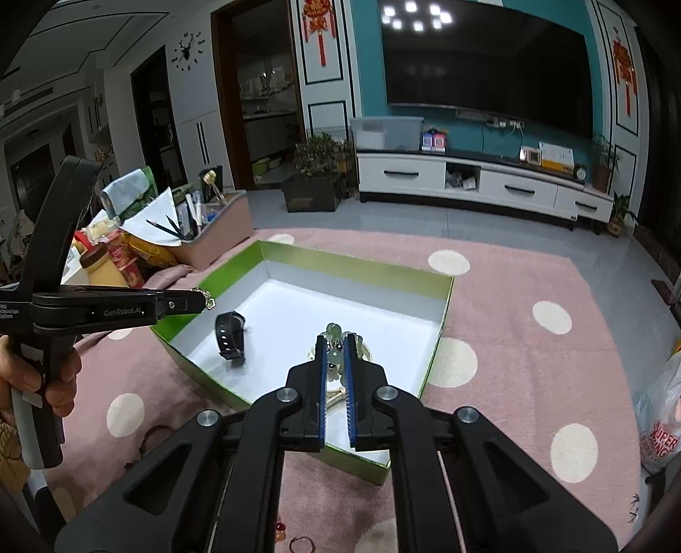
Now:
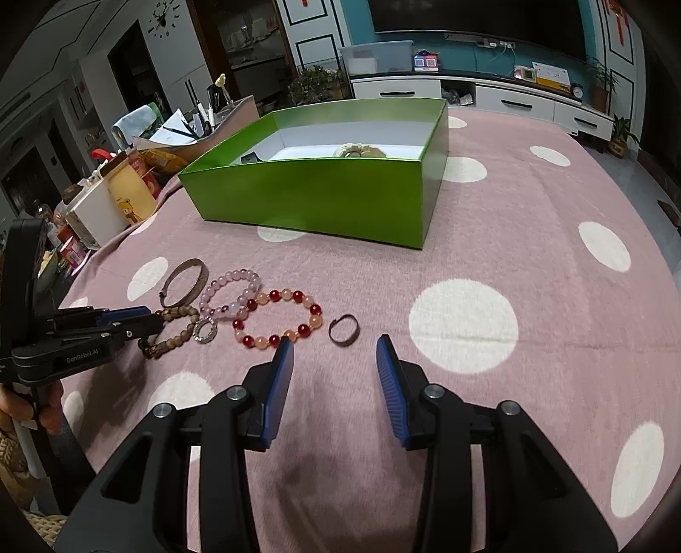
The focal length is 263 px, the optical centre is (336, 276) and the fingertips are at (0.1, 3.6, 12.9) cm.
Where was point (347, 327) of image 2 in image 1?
[304, 544]
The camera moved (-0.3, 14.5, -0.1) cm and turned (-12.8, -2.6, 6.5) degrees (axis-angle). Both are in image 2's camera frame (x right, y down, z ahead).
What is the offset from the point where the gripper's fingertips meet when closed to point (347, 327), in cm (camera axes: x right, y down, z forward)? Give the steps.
Same point in image 1: (304, 544)
Lens distortion: too large to triangulate
Depth: about 16.4 cm
Right of the camera = (x - centre x) * depth / focal length = (347 - 336) * 16.4 / 263 = 0.7 cm
Down from the camera = (y - centre y) * depth / focal length = (327 - 276) * 16.4 / 263 = 3.2 cm
Offset = (right, down, depth) - fingertips = (0.7, 3.2, 16.4) - (0.1, 3.6, 12.9) = (0.6, -0.4, 3.5) cm
Would the fingertips close on that exact spot? no
